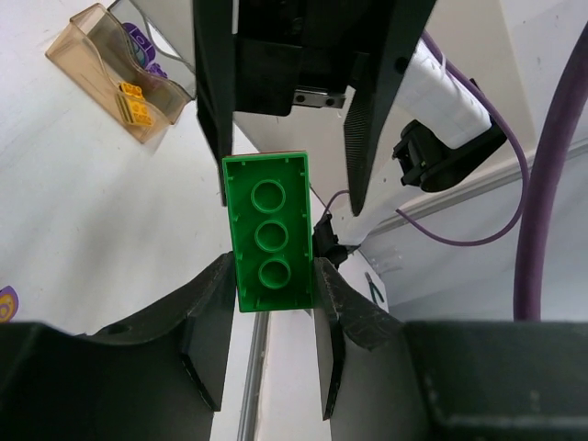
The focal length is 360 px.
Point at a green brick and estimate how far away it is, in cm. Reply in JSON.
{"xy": [266, 186], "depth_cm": 13.9}
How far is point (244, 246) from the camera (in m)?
0.144
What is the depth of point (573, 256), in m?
1.178
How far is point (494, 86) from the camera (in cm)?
80.9
